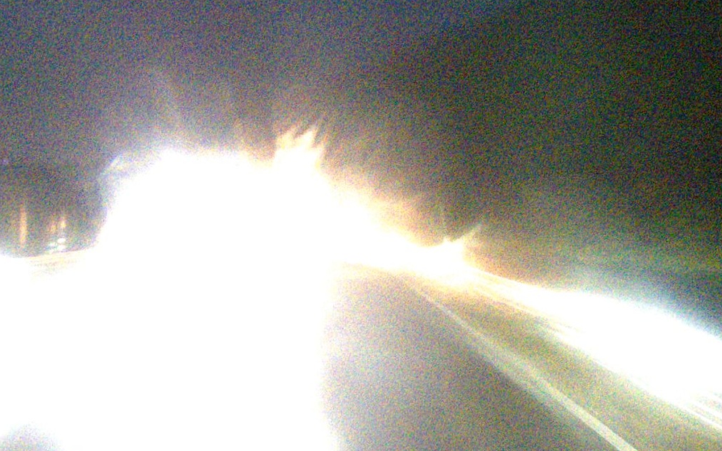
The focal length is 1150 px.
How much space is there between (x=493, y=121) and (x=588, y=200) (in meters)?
35.4

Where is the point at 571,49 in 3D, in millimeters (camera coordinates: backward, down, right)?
(-50332, -7380, 9257)

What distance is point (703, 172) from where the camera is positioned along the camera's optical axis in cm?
2316

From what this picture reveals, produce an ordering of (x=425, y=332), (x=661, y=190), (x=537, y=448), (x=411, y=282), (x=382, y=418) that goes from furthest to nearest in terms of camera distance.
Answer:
(x=411, y=282) → (x=661, y=190) → (x=425, y=332) → (x=382, y=418) → (x=537, y=448)

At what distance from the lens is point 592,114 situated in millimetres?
26842

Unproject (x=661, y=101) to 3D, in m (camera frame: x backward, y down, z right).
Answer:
(-26.28, -2.72, 6.91)

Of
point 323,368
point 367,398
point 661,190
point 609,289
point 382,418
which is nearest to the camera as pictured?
point 382,418

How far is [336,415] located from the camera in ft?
31.2

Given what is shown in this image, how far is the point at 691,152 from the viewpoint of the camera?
24156mm

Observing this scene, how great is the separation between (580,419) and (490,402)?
3.32ft

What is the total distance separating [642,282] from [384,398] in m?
9.35

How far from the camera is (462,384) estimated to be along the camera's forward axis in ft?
37.4

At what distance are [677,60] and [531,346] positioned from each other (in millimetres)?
13035

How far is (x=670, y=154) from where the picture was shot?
25.3 m

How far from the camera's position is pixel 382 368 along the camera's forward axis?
40.2 ft

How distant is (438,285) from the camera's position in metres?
26.5

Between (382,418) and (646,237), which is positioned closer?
(382,418)

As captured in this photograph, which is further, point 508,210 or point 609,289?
point 508,210

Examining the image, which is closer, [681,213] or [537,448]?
[537,448]

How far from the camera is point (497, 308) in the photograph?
1862cm

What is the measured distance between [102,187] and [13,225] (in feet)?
37.5

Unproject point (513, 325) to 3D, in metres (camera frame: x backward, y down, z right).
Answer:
(-16.38, 1.36, 2.17)

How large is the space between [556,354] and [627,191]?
1657 centimetres
